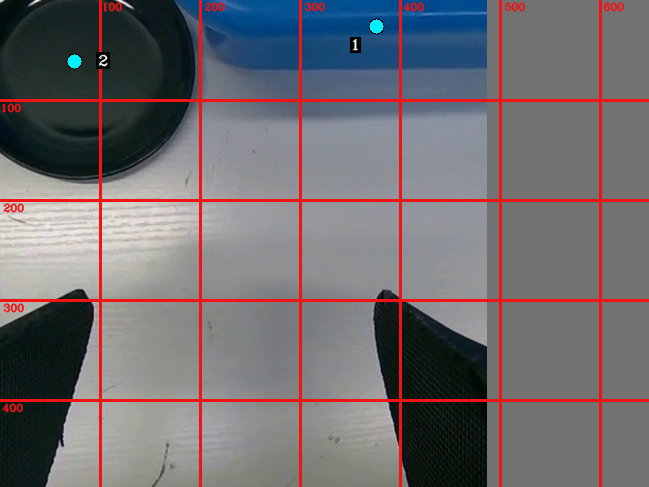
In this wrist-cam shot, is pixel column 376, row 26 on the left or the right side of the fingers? right
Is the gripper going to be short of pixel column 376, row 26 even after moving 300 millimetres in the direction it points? nope
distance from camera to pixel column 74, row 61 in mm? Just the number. 323
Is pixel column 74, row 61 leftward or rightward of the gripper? left
